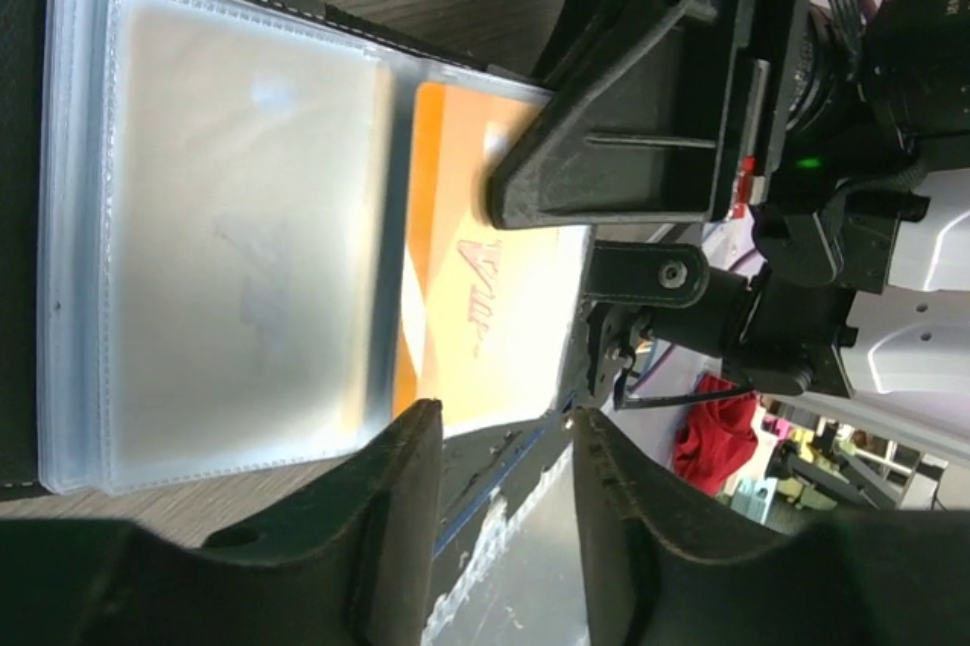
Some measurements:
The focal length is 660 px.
Question: What lateral correction lines the TCP up with the card holder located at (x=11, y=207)? Reply in plain English.
Answer: Best guess: 3.3 in to the left.

Question: what's the forward distance to the orange credit card from the fingertips along the gripper's pointing direction
Reply in plain English.
Answer: That'd be 1.7 in.

